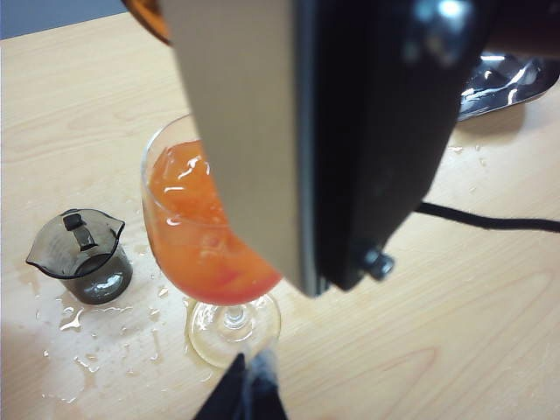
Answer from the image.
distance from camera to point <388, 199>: 63 millimetres
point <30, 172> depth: 396 millimetres
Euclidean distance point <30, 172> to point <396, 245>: 368 millimetres
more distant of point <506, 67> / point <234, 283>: point <506, 67>
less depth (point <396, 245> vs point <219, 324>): point <219, 324>
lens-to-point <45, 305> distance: 323 millimetres
